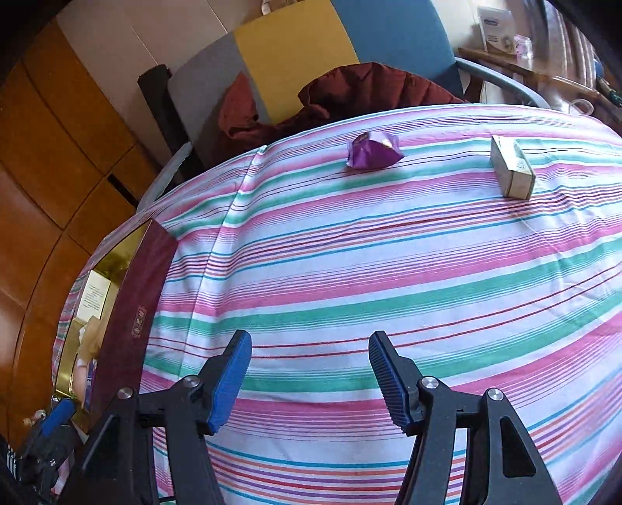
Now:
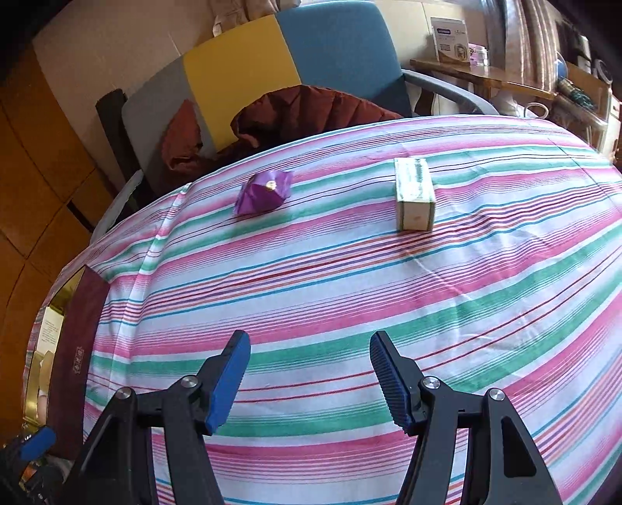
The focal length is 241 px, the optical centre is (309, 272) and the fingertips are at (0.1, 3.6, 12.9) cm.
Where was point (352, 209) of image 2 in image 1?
[461, 175]
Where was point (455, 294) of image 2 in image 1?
[555, 251]
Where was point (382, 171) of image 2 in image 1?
[476, 146]
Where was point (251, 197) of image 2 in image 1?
[366, 152]
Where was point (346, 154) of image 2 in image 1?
[438, 128]
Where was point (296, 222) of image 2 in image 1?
[414, 180]
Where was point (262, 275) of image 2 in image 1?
[393, 223]
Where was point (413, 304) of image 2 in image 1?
[531, 255]
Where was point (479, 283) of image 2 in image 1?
[567, 245]
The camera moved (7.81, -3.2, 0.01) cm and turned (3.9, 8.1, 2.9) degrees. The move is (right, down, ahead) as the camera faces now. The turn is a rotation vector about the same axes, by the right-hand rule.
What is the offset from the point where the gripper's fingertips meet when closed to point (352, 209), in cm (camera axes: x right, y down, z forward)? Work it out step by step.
In image 1: (461, 175)
Lens distortion: too large to triangulate
Depth ≈ 21.0 cm
Right of the camera ≈ 3.9 cm
Down from the camera ≈ -5.7 cm
From the fingertips = (right, down, depth) − fingertips = (3.9, -5.7, 21.0) − (0.1, 3.6, 12.9) = (3.8, -9.3, 8.1) cm
Between the fingers? no
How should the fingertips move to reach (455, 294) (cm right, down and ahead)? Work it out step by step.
In image 1: (555, 251)
Lens distortion: too large to triangulate
Depth ≈ 13.8 cm
Right of the camera ≈ 9.7 cm
Down from the camera ≈ 1.5 cm
From the fingertips = (right, down, depth) − fingertips = (9.7, 1.5, 13.8) − (0.1, 3.6, 12.9) = (9.6, -2.1, 0.9) cm
Between the fingers? no
